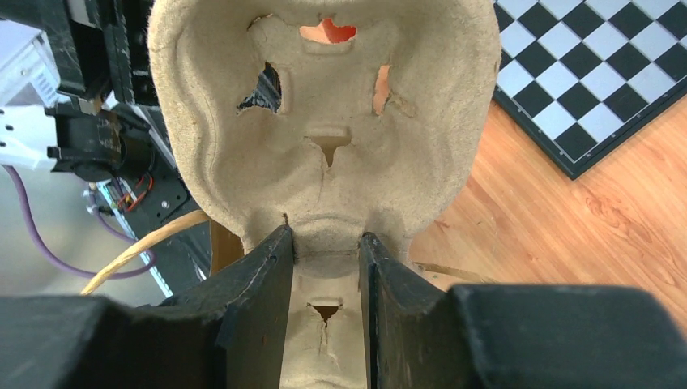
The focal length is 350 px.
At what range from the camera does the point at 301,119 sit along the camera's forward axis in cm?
15.2

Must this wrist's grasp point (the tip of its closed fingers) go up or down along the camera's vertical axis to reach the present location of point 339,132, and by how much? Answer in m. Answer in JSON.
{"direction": "up", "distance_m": 0.045}

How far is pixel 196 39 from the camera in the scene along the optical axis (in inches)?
4.16

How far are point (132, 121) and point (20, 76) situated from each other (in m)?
0.265

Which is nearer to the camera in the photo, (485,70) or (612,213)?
(485,70)

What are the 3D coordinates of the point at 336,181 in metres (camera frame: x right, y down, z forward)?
(-0.001, -0.005, 0.148)

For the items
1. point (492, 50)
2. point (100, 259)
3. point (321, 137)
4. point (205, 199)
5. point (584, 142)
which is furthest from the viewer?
point (100, 259)

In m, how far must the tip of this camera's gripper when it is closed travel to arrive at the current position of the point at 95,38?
0.145

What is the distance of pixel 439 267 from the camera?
43.1cm

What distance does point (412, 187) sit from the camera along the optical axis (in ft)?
0.452

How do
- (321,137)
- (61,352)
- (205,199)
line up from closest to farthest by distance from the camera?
(61,352) → (205,199) → (321,137)

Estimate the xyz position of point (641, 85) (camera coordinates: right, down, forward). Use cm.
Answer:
(35.3, -12.5, 40.4)

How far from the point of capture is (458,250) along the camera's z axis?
1.448 ft

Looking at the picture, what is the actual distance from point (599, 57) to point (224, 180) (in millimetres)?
481

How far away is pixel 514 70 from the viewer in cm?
43.1

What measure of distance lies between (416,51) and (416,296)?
0.086 meters

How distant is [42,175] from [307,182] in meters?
0.630

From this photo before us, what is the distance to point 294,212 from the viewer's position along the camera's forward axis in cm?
14.1

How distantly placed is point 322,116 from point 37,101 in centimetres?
67.4

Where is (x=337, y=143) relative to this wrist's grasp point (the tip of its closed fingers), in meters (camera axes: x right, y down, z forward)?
(0.005, -0.040, 0.007)

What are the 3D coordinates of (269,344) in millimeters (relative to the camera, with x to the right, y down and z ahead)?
(-20, 43, 98)

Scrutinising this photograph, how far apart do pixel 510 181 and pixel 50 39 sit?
45.1 cm

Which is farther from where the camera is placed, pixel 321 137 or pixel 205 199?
pixel 321 137

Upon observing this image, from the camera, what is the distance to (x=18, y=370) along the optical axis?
0.099 ft

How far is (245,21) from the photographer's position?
0.119 metres

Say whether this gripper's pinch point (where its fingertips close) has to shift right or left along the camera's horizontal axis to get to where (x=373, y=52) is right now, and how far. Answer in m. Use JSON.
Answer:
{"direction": "right", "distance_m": 0.019}

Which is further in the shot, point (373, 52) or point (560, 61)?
point (560, 61)
